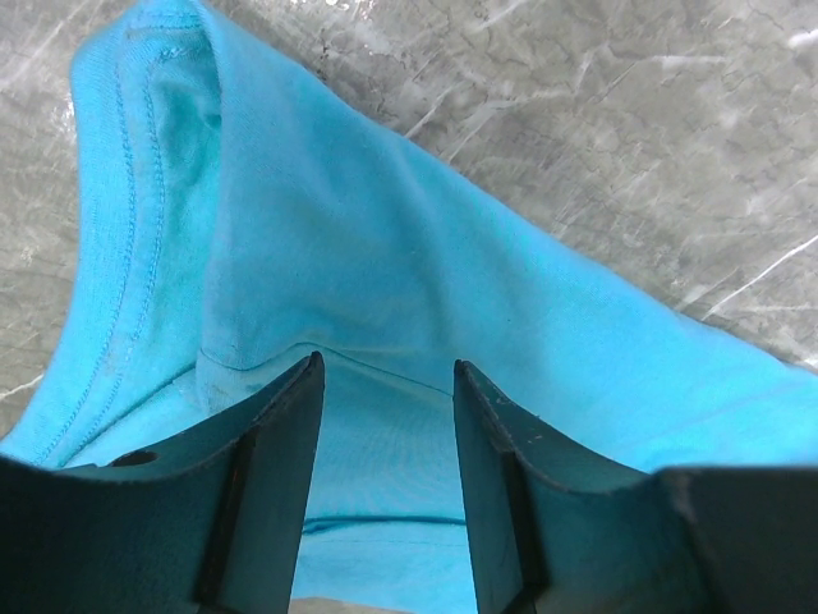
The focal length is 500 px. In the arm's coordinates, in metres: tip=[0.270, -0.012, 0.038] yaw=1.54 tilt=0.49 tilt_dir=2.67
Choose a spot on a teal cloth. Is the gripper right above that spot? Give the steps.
Teal cloth: pixel (262, 229)
Going straight down, the gripper lands at: (374, 329)
Error right in the image ≈ -0.032 m
Error up in the image ≈ 0.039 m
Image right, in the arm's axes = (cos(yaw), sin(yaw)) = (cos(1.54), sin(1.54)) = (0.031, 1.000)
Image up, in the arm's axes = (-sin(yaw), cos(yaw)) = (-1.000, 0.031)
Move = error right × image right + error up × image up = -0.032 × (0.031, 1.000) + 0.039 × (-1.000, 0.031) = (-0.040, -0.031) m
Goal = tip + move = (0.270, -0.012) + (-0.040, -0.031) = (0.230, -0.043) m
Distance to move = √((-0.040)² + (-0.031)²) = 0.051 m
Lined up (within 0.02 m)? 0.051 ≥ 0.02, so no
